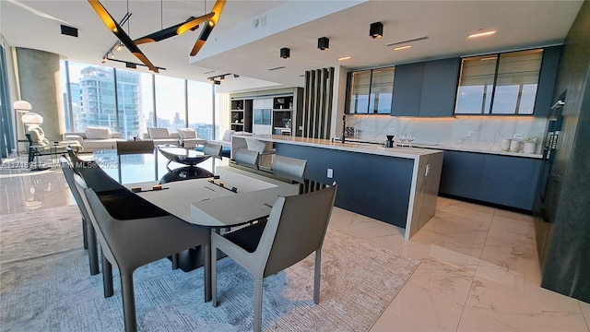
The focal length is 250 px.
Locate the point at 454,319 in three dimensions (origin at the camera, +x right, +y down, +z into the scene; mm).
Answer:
(977, 938, 1511)

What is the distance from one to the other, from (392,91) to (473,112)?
4.62 feet

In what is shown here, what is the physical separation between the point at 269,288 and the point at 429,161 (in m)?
2.07

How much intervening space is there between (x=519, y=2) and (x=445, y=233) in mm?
2370

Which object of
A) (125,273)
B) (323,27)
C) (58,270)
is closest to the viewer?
(125,273)

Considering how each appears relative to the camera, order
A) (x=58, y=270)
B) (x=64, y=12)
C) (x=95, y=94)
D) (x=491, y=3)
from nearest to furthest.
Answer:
(x=58, y=270)
(x=491, y=3)
(x=64, y=12)
(x=95, y=94)

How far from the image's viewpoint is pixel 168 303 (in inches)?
60.1

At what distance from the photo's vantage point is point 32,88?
6277 millimetres

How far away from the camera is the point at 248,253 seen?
124cm

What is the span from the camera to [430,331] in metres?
1.41

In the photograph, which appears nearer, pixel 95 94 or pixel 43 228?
pixel 43 228

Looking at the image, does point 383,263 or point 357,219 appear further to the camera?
point 357,219

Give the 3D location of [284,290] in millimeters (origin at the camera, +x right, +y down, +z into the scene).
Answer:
(-73, 860, 1702)

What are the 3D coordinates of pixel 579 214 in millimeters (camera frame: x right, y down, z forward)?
(1940, 330, 1687)

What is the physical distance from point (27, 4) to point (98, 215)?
4.70 meters

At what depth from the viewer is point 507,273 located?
2041 millimetres

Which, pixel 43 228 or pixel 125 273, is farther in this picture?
pixel 43 228

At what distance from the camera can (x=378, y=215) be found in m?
2.99

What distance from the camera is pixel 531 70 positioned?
3.62m

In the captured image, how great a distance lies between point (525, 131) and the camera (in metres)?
3.76

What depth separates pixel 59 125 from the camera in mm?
6770

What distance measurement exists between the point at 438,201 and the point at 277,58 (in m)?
3.69

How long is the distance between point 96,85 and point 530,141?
1128 centimetres
